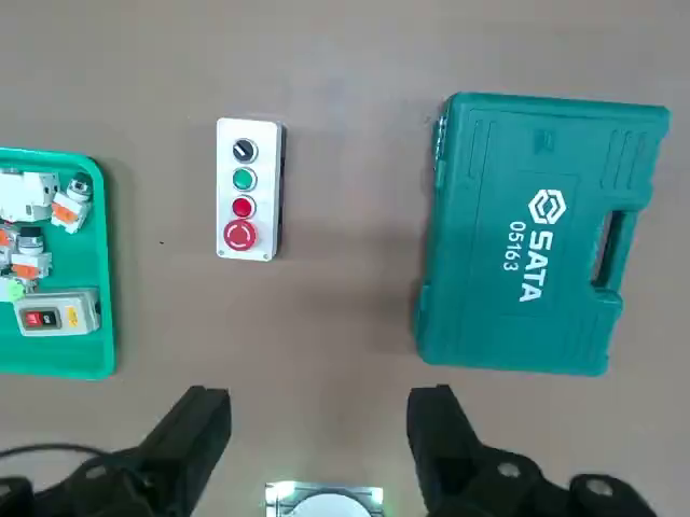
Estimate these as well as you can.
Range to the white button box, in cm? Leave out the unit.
50.6
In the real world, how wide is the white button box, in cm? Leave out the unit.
7.9
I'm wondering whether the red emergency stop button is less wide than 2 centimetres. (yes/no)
No.
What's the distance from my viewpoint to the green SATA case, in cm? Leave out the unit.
50.5
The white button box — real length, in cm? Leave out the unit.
16.7
